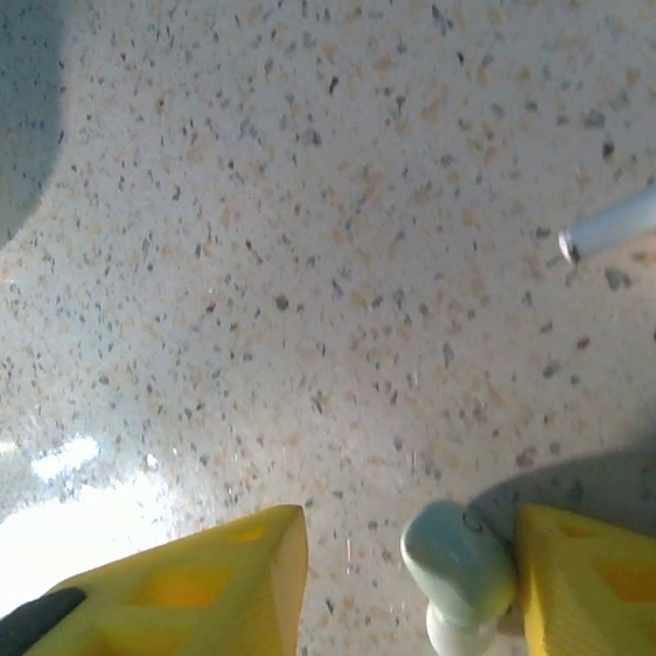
Suppose the planner mirrors the frame horizontally. Which side, left or right, holds the tiny pale rounded plastic earbud at pixel <455, 559>?
Answer: Left
To blur out the tiny pale rounded plastic earbud at pixel <455, 559> for privacy, which half of the image can stay sharp, left or right?
Answer: Left
